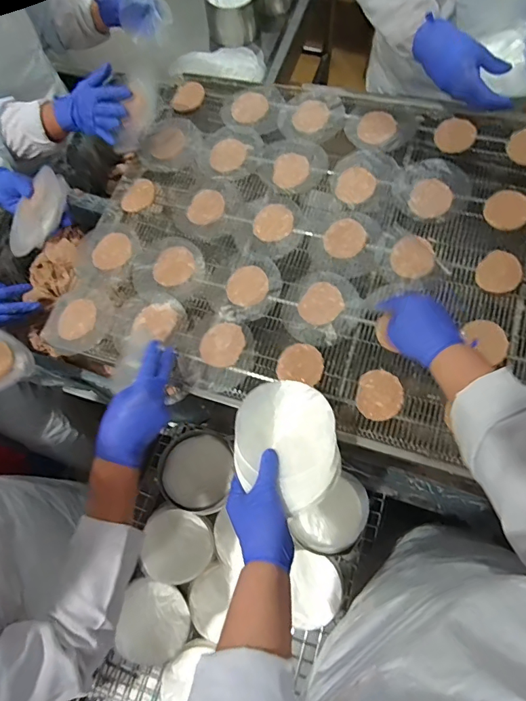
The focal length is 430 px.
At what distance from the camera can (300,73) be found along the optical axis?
2.058 meters

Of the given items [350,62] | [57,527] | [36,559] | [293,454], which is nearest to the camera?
[293,454]

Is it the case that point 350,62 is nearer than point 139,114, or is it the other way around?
point 139,114

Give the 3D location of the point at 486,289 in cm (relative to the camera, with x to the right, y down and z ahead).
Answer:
(33.7, -9.1, 64.0)

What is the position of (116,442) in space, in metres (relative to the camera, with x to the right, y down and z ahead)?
(-0.187, 0.118, 0.562)

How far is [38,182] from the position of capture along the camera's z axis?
0.748 meters

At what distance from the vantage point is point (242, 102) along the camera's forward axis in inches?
32.84

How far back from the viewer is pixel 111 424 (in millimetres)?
567

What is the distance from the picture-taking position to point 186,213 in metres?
0.768

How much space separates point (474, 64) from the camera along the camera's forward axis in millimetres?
652

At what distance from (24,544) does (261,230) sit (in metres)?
0.592

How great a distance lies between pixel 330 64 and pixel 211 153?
1641mm

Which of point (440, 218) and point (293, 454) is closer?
point (293, 454)

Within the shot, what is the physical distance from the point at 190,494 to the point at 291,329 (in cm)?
36.2

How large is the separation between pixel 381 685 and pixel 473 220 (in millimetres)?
673

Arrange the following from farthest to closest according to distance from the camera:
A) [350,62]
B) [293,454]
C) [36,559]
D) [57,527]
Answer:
[350,62]
[57,527]
[36,559]
[293,454]

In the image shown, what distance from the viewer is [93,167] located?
3.573 ft

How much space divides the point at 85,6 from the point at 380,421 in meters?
1.094

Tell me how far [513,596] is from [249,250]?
1.981 ft

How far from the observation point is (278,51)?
3.863 feet

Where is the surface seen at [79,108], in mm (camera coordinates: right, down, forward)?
(-320, -424, 776)

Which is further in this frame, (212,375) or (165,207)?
(165,207)

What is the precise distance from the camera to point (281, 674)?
36.9cm
